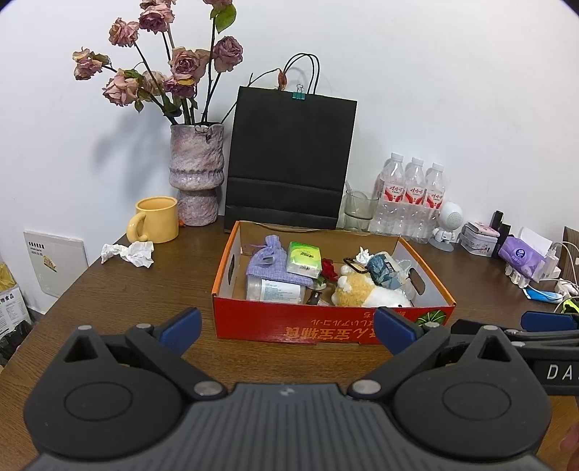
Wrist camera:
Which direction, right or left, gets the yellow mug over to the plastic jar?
Right.
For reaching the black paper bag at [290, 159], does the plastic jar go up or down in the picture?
Up.
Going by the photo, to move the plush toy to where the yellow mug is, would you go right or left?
Left.
